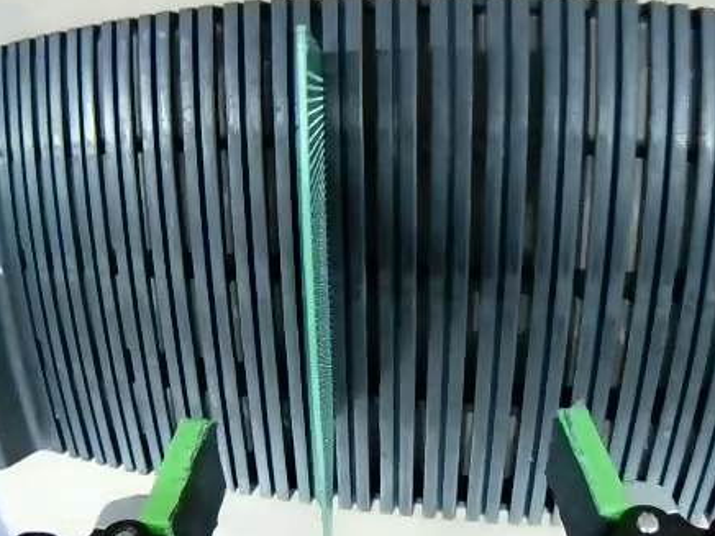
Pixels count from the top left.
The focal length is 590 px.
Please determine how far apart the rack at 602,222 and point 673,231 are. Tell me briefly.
The estimated distance from point 673,231 to the rack at 602,222 is 22 mm.
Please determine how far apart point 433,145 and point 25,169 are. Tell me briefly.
The estimated distance from point 25,169 to point 433,145 is 154 mm.
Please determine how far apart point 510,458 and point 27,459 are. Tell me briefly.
The estimated distance from point 27,459 to point 510,458 is 252 mm.
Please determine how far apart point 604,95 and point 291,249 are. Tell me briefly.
The estimated distance from point 291,249 to point 604,95 is 106 mm.
